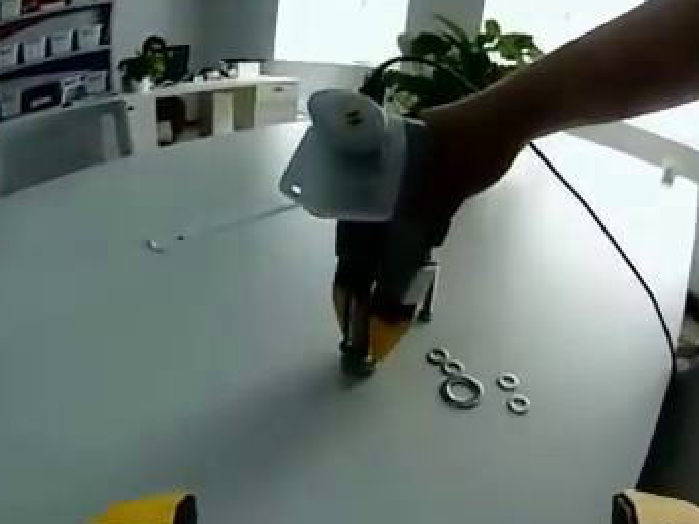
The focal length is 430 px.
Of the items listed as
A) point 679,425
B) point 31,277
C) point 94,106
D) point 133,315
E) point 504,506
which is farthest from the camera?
point 94,106

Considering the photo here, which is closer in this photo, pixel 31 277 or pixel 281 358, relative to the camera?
pixel 281 358

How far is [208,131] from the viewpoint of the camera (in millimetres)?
3636

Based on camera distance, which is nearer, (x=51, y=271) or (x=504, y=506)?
(x=504, y=506)

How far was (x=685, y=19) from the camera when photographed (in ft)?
0.585

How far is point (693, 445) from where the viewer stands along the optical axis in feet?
0.822

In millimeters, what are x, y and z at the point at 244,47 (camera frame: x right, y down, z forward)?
(-1187, -2380, 4245)

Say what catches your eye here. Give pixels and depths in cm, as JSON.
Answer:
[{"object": "washers", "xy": [464, 393], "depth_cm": 32.4}]

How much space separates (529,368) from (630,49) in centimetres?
27.8

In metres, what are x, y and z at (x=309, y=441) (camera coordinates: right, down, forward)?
(-0.029, 0.123, 0.278)

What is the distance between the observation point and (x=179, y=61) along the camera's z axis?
3.402m

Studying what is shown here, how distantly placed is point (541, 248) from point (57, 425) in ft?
2.071

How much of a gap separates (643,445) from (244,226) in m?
0.550

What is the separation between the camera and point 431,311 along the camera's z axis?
1.400ft

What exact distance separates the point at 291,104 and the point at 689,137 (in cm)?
297.0

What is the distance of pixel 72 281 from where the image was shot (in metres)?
0.459

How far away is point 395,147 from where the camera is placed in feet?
0.763

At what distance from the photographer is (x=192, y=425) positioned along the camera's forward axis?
0.929ft
